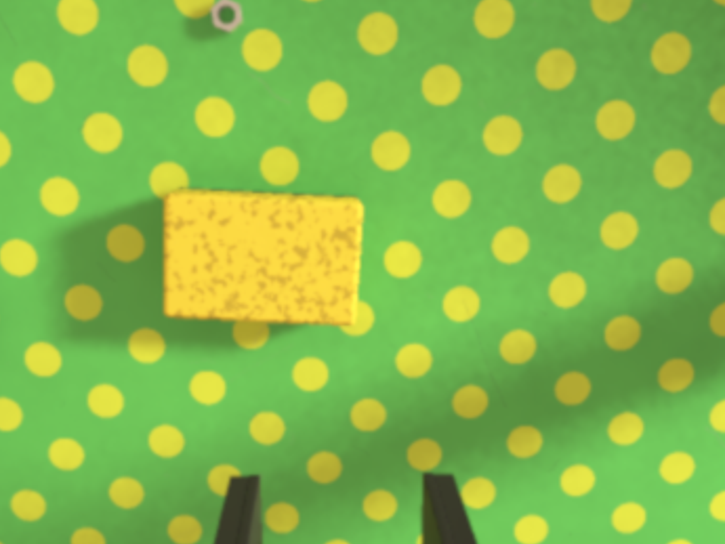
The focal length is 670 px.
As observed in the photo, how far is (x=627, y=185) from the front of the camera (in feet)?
1.12

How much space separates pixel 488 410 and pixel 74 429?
0.22 meters

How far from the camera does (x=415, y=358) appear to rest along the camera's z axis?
13.93 inches

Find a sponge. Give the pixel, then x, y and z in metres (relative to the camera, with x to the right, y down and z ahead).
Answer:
(261, 257), at (-0.047, -0.007, 0.307)

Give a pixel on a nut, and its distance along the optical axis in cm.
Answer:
[217, 11], 30.1 cm

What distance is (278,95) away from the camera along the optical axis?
318 millimetres

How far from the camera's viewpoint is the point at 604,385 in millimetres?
365

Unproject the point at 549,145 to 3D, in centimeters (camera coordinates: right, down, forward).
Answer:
(9.1, -6.2, 33.3)

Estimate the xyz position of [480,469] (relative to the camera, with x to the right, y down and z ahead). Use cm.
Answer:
(6.4, 10.8, 37.1)

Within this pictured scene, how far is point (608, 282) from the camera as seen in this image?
0.35 metres

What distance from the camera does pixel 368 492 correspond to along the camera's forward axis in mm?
370

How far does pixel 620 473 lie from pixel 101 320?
11.52 inches

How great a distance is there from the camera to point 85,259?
1.080 feet

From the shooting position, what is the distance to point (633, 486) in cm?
38.0
